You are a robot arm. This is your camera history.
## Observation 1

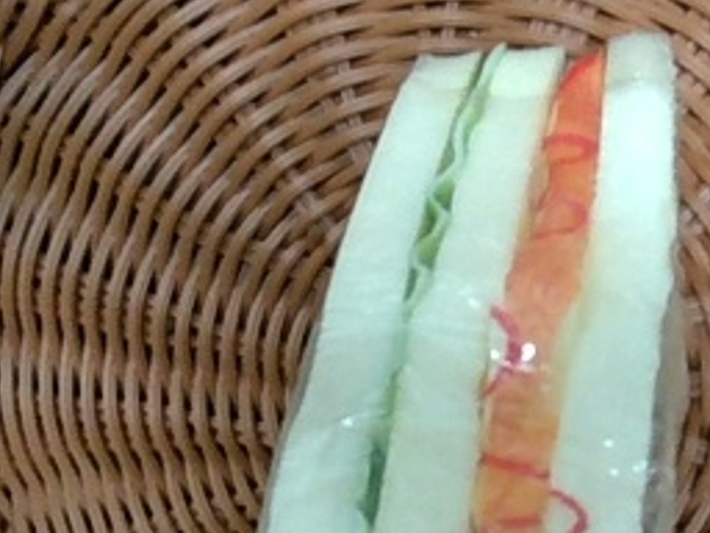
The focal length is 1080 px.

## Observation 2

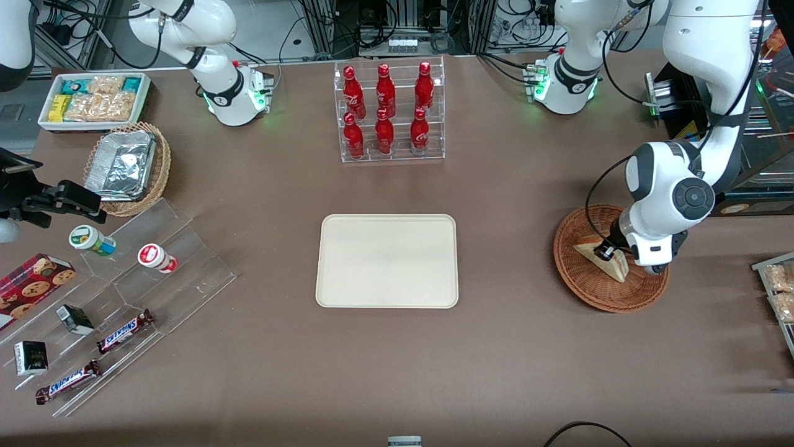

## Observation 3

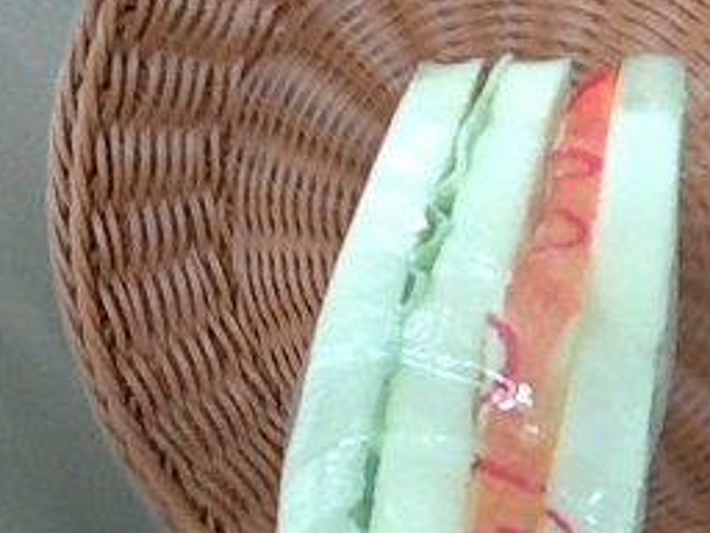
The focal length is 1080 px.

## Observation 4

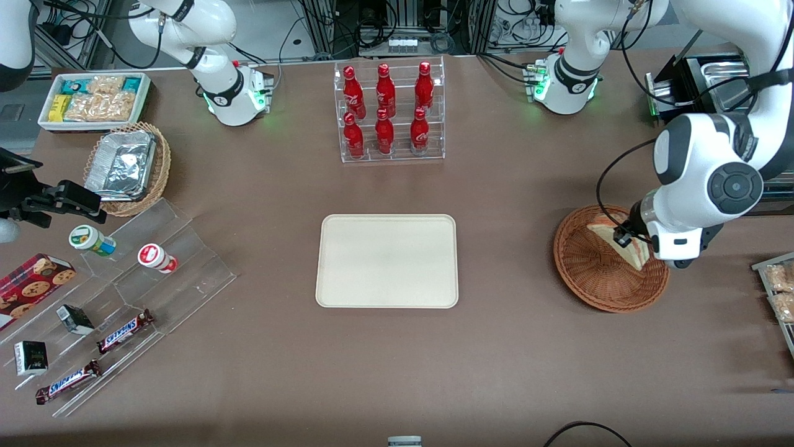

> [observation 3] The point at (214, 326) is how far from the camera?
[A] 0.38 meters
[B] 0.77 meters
A
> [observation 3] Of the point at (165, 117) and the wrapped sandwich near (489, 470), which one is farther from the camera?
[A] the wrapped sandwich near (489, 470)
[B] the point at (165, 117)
B
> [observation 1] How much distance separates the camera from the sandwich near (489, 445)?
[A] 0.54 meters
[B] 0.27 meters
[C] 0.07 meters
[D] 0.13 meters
D
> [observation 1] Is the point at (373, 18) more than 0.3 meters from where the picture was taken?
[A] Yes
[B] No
B
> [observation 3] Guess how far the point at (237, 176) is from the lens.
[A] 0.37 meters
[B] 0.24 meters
A
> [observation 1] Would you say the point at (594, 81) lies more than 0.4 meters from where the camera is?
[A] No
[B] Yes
A
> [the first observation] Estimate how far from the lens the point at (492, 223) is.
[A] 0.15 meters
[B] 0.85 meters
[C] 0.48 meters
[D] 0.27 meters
A
